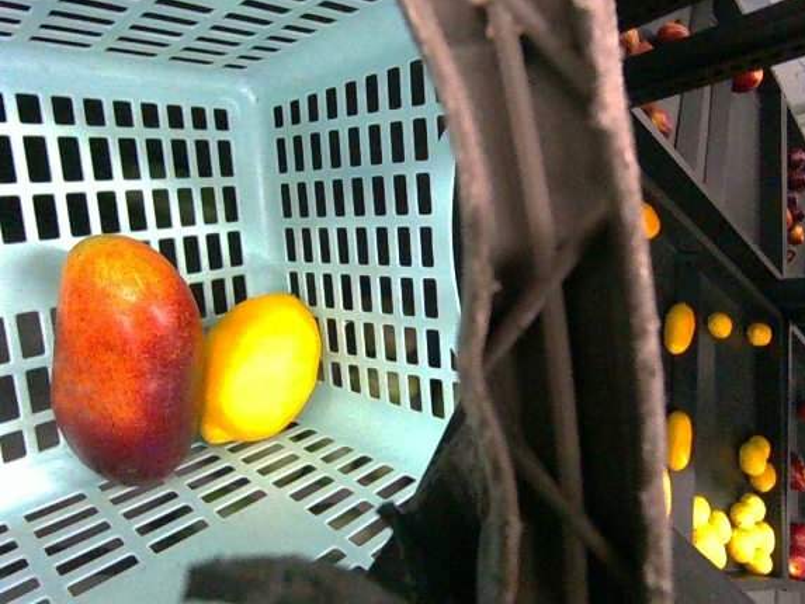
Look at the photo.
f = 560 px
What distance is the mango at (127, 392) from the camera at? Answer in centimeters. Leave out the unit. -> 23.1
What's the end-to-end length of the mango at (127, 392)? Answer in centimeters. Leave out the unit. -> 10.6
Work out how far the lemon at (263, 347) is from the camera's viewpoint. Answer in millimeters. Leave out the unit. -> 296
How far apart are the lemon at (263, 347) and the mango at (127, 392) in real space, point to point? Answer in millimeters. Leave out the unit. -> 75
